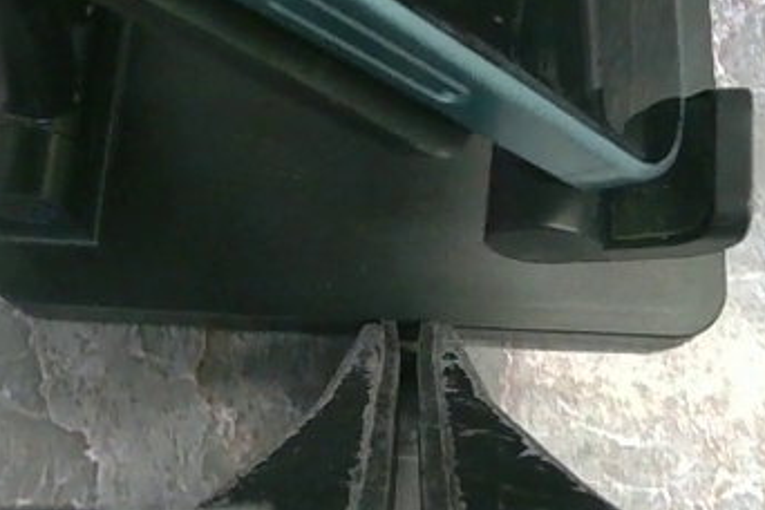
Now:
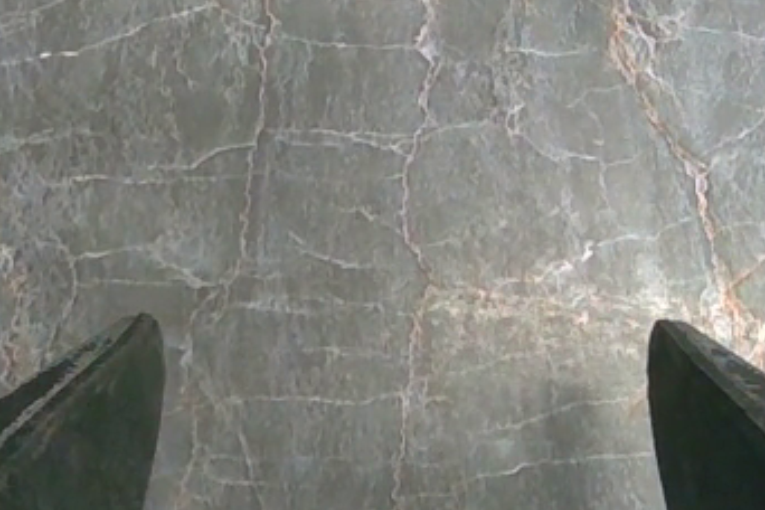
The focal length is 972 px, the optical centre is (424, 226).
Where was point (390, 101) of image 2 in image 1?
hidden
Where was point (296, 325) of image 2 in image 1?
out of view
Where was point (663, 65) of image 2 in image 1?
out of view
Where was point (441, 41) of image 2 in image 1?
hidden
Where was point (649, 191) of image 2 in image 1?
out of view
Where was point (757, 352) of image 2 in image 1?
out of view
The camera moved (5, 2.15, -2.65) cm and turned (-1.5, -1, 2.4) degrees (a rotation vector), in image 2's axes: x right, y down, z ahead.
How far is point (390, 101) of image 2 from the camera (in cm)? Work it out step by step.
In image 1: hidden, so can't triangulate
Depth by eye ≈ 18.8 cm
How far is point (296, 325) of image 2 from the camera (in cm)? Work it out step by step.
In image 1: out of view, so can't triangulate
Depth by eye ≈ 17.6 cm
